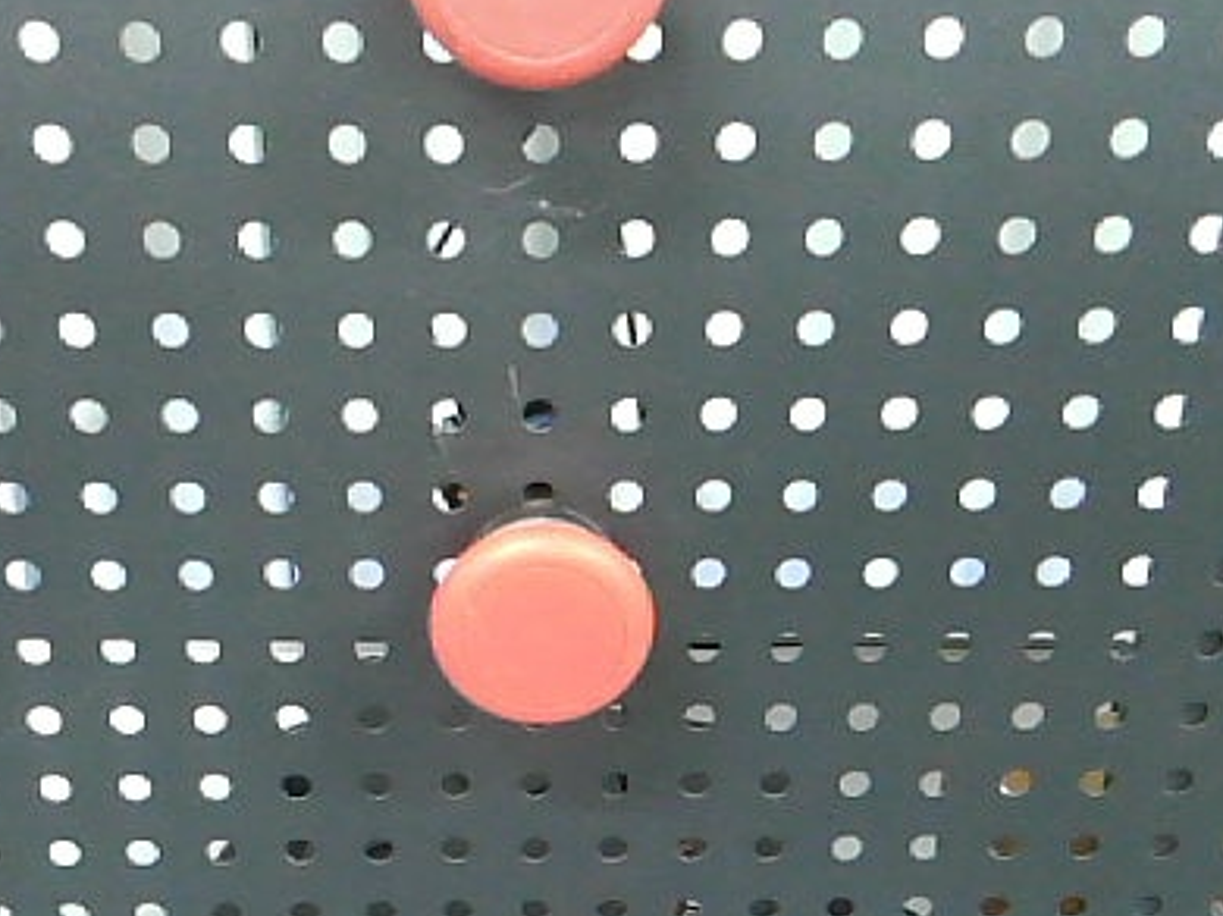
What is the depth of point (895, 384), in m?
0.268
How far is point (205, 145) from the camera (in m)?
0.250
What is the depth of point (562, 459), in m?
0.274
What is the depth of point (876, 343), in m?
0.265
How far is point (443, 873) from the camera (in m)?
0.315
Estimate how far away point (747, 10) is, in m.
0.241
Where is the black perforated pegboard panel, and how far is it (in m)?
(108, 218), 0.255 m
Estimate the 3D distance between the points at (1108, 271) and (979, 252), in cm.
2.2
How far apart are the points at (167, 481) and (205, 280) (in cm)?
3.8
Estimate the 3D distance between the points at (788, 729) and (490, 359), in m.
0.094
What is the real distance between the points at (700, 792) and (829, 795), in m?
0.026
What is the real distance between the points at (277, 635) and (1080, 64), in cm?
17.0
